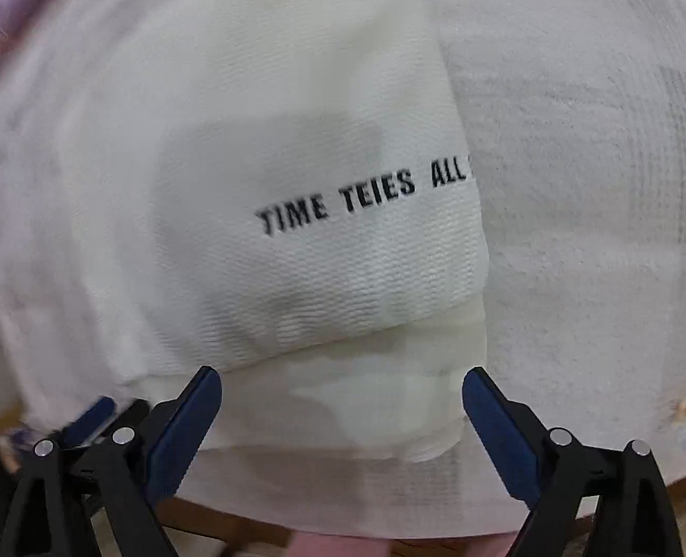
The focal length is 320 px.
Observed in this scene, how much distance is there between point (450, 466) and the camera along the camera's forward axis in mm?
226

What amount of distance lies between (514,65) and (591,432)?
296 millimetres

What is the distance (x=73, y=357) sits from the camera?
377 mm

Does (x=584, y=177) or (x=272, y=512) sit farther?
(x=272, y=512)

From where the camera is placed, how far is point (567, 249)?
18.0cm

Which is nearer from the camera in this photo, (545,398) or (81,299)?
(545,398)

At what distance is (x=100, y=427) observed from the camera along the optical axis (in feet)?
0.740

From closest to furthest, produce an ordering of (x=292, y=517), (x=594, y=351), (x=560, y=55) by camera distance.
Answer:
1. (x=560, y=55)
2. (x=594, y=351)
3. (x=292, y=517)

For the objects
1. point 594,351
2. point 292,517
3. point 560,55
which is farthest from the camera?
point 292,517

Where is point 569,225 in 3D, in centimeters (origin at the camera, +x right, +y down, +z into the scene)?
(15.2, -3.7, 17.6)

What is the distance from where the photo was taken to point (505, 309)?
0.199 meters

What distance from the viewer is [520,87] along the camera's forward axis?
0.526ft

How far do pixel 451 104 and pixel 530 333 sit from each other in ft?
0.520

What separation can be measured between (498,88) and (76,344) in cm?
59.3

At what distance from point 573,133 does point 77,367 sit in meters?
0.670

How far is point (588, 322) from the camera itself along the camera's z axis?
0.184m

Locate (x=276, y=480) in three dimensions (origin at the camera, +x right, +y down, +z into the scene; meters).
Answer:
(-0.070, 0.213, 0.288)

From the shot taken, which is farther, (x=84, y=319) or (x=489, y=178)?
(x=84, y=319)

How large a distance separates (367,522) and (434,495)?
91 millimetres

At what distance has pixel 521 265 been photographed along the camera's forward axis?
192 millimetres

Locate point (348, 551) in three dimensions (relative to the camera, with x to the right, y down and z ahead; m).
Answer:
(0.007, 0.312, 0.271)

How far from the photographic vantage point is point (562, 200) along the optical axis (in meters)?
0.173

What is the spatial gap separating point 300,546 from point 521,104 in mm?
486
